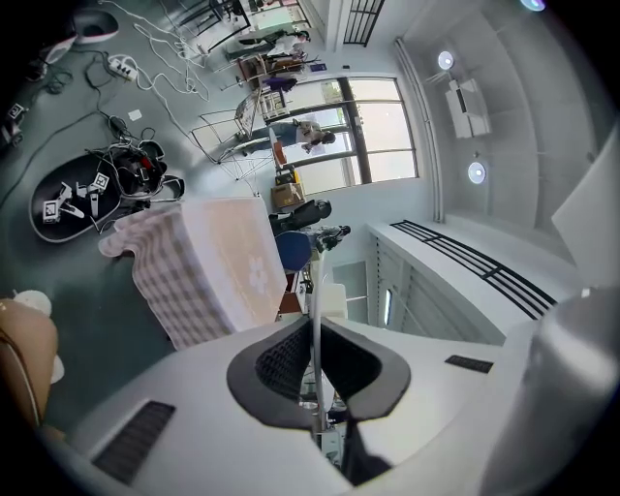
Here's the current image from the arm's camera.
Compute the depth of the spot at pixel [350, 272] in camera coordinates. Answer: It's 464.5 centimeters away.
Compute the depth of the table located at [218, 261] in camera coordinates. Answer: It's 39.3 centimeters away.
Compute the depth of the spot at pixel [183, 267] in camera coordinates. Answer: It's 32.0 centimeters away.
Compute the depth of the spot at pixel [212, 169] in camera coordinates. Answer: It's 123.8 centimeters away.
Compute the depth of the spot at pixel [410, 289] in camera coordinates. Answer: It's 259.9 centimeters away.
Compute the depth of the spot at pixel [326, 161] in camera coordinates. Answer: It's 376.2 centimeters away.
